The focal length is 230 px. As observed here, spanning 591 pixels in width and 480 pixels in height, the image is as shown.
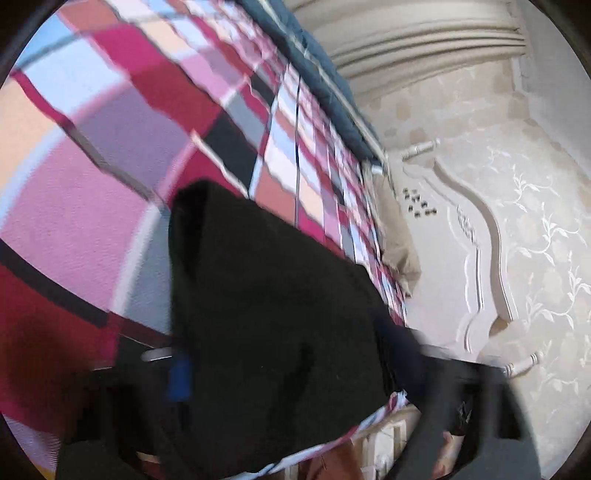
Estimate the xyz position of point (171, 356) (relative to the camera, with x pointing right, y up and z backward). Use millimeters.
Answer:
(-54, -48, -80)

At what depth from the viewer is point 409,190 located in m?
1.245

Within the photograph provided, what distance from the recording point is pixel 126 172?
0.084m

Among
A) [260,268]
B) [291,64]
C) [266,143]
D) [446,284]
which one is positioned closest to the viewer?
[260,268]

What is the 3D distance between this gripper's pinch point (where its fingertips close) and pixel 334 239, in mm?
220

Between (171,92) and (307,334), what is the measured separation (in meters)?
0.201

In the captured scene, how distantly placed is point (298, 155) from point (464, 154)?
1.573 meters

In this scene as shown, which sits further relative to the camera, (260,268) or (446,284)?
(446,284)

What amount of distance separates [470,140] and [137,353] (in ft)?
6.533

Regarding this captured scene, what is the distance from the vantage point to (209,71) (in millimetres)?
167

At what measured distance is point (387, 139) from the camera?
1479mm

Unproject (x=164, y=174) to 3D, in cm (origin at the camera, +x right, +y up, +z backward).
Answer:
(-7.3, 4.0, -10.6)

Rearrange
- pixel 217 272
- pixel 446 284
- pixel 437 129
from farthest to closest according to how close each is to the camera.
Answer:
pixel 437 129, pixel 446 284, pixel 217 272

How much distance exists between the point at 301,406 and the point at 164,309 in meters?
0.102

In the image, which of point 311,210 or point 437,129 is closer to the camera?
point 311,210

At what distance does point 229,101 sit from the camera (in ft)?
0.612

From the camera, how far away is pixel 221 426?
0.076 m

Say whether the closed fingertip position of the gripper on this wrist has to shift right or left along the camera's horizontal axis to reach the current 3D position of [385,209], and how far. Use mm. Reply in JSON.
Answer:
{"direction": "right", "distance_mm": 345}

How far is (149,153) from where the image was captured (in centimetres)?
9.8

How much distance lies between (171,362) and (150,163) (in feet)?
0.329

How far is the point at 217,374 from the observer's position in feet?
0.295

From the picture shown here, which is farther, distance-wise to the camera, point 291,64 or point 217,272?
point 291,64

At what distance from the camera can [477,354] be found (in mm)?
636

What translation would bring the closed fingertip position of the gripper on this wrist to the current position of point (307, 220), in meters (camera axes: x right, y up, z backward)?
(0.014, 0.066, -0.137)

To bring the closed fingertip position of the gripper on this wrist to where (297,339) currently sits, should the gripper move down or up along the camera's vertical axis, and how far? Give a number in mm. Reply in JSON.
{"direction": "down", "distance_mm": 24}

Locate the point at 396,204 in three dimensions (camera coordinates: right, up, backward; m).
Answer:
(0.444, 0.193, -0.922)

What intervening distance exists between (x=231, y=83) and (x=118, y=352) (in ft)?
0.871
